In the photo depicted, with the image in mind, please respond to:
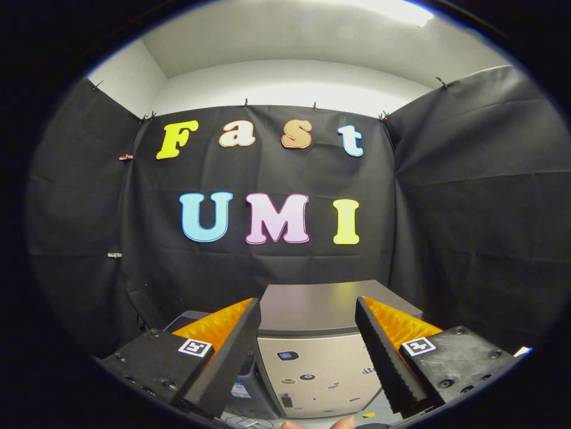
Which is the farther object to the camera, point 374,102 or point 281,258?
point 374,102

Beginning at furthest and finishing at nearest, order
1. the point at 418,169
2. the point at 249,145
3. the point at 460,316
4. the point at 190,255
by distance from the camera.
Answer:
the point at 249,145, the point at 190,255, the point at 418,169, the point at 460,316

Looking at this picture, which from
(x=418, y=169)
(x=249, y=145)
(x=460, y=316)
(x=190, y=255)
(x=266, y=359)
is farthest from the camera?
(x=249, y=145)

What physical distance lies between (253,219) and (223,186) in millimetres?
291

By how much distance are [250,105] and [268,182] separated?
0.70 m

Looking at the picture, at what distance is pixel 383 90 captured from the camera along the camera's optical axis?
120.1 centimetres

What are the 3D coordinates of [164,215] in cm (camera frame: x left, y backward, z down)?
(75.6, -104.4, -0.3)

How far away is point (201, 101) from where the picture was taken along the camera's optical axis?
1174 millimetres

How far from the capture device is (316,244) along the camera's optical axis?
1.09m

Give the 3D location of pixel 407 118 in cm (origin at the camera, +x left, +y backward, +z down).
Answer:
(-72.8, -90.2, -70.6)

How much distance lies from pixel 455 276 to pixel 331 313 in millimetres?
705

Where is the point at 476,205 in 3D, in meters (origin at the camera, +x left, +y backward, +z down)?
(-0.791, -0.521, -0.060)

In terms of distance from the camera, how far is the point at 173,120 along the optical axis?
1128 millimetres

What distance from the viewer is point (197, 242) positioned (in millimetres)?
1044

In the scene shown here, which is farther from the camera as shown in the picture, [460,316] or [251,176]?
[251,176]

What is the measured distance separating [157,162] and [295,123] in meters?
0.98

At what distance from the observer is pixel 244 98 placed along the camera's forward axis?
1195 millimetres

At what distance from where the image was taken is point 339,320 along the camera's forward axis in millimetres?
344

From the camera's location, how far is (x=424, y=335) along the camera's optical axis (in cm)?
6.5

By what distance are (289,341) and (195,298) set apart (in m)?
0.92

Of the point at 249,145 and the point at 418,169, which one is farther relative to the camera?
the point at 249,145

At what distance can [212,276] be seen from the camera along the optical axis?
3.355ft

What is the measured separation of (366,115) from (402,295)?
4.753ft
